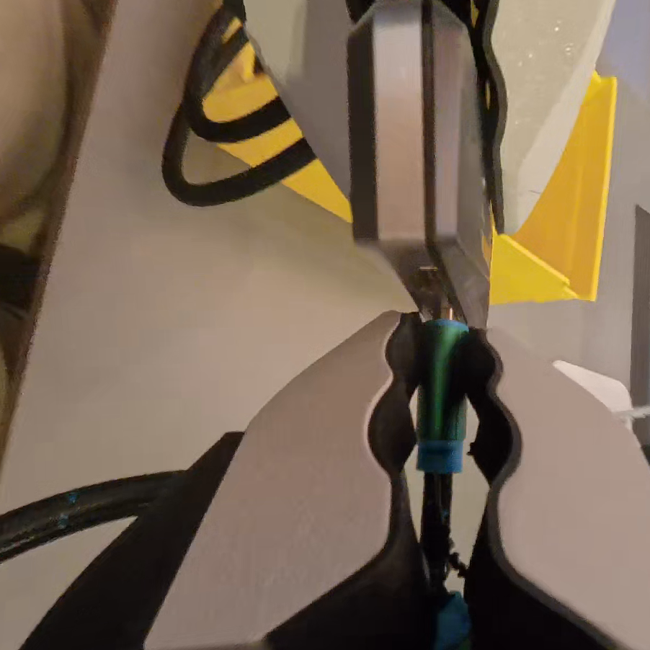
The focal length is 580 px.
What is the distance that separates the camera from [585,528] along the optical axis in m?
0.069

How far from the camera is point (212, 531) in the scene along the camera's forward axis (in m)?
0.079

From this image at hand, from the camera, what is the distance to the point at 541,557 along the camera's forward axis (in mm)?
67

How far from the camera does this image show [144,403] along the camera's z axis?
340 mm

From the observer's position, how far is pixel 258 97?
32.2cm

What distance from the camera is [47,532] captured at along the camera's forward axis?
119 millimetres

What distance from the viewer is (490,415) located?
0.097m

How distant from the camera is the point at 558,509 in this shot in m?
0.073
